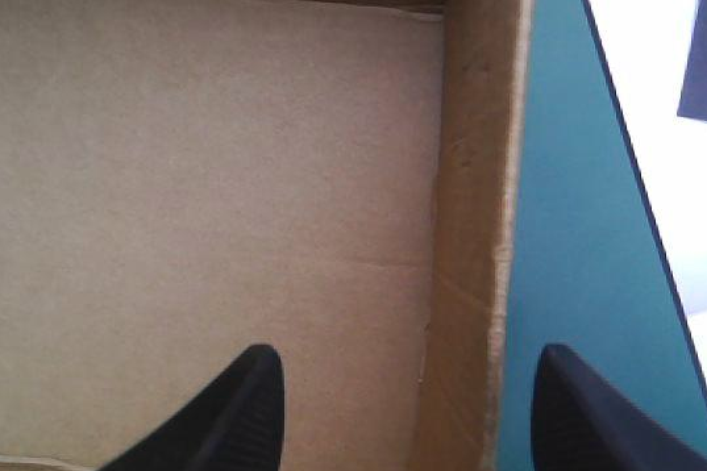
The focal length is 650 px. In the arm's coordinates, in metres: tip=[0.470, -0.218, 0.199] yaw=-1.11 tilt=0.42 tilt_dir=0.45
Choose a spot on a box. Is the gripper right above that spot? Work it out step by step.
Box: at (248, 140)
Spot straight below the gripper: (398, 326)
Gap right in the picture: about -0.057 m
Gap up in the picture: about 0.066 m
Picture right, in the arm's axes = (cos(yaw), sin(yaw)) = (cos(-1.11), sin(-1.11)) = (0.445, -0.896)
Picture up, in the arm's axes = (-sin(yaw), cos(yaw)) = (0.896, 0.445)
Move = gap right * picture right + gap up * picture up = -0.057 * (0.445, -0.896) + 0.066 * (0.896, 0.445) = (0.034, 0.080) m
Goal = tip + move = (0.470, -0.218) + (0.034, 0.080) = (0.504, -0.138) m
Length of the move = sqrt(0.034^2 + 0.080^2) = 0.087 m
Lined up (within 0.02 m)? 0.087 >= 0.02, so no
